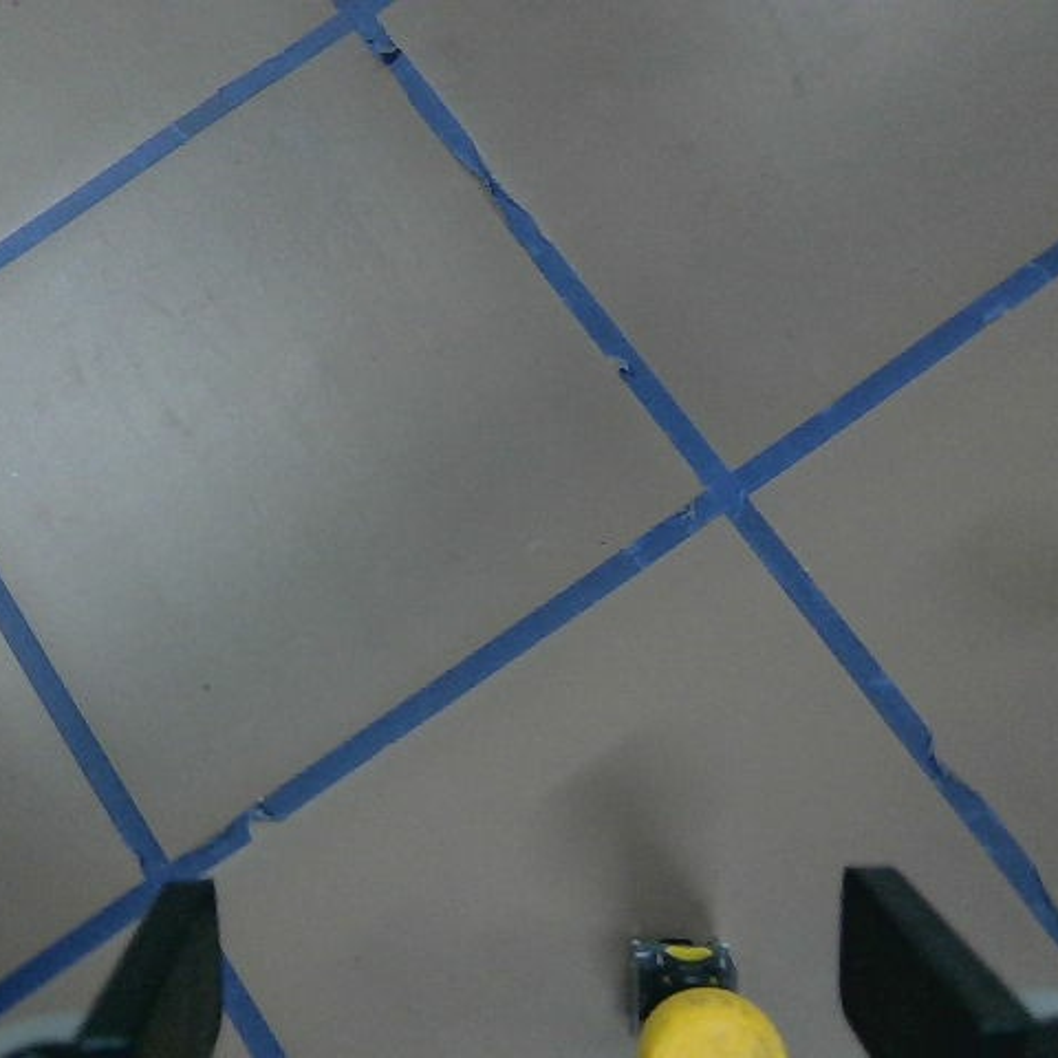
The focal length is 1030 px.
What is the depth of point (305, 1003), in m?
0.384
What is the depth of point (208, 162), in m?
0.413
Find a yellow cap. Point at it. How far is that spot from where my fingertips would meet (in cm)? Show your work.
Where the fingertips would meet: pixel (522, 898), depth ≈ 16.0 cm
Yellow cap: pixel (699, 1023), depth ≈ 31.7 cm
Ahead = object depth - fingertip depth = 31.7 - 16.0 = 15.7 cm
Right of the fingertips ≈ 6.6 cm
Down from the fingertips ≈ 9.6 cm
Distance = √(ahead² + right² + down²) = √(15.7² + 6.6² + 9.6²) = 19.6 cm
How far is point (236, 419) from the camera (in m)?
0.404
